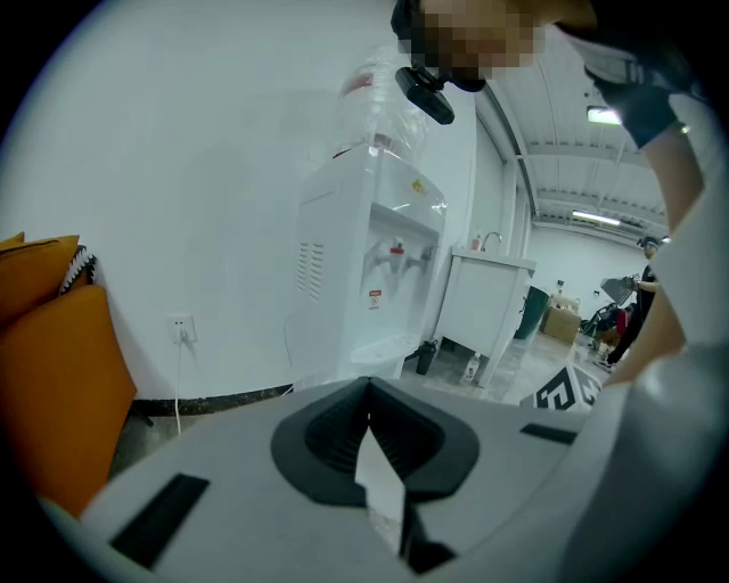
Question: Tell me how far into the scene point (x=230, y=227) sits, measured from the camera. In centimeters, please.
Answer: 39.7 centimeters

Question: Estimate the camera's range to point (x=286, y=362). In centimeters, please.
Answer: 60.2 centimeters

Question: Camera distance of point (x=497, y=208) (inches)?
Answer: 81.9 inches

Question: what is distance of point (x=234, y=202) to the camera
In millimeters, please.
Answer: 382 millimeters

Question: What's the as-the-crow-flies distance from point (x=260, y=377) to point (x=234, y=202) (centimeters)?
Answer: 60.6 centimeters

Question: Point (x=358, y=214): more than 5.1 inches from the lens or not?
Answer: Yes

